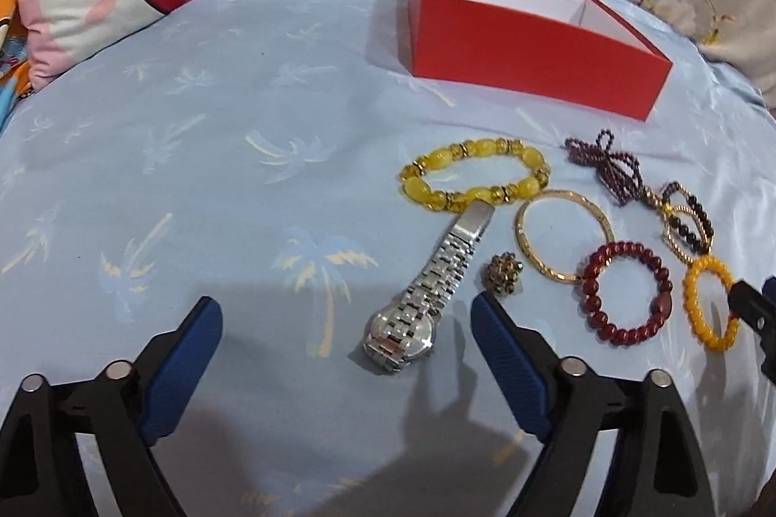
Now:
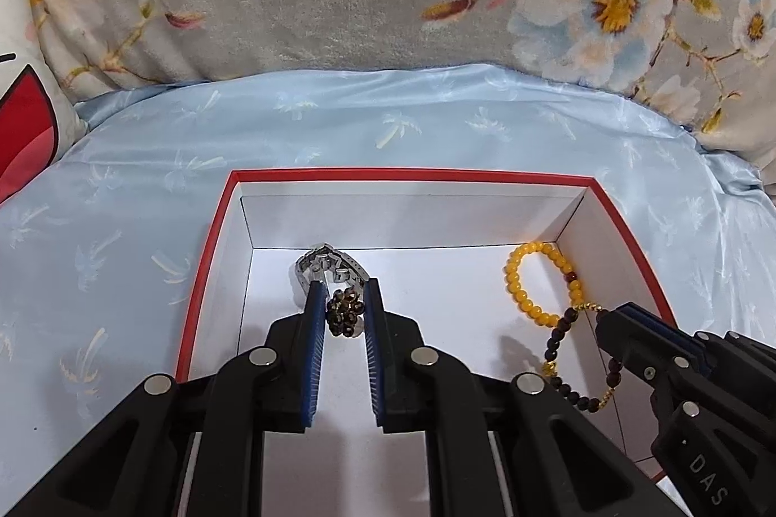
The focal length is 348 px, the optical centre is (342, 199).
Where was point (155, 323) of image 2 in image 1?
[359, 18]
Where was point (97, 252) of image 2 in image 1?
[306, 3]
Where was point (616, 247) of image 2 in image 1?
[602, 17]
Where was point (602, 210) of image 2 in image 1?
[593, 5]
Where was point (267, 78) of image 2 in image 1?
out of view
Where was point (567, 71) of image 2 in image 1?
out of view
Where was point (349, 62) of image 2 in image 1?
out of view
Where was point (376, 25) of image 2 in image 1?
out of view
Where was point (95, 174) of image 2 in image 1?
out of view
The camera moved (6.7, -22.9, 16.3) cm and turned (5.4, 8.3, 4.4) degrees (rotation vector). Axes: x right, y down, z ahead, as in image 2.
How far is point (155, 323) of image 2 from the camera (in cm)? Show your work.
Match in image 1: (359, 18)
Lens distortion: too large to triangulate
Depth by eye ≈ 17.6 cm
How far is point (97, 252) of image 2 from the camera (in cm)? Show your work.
Match in image 1: (306, 3)
Lens distortion: too large to triangulate
Depth by eye ≈ 20.7 cm
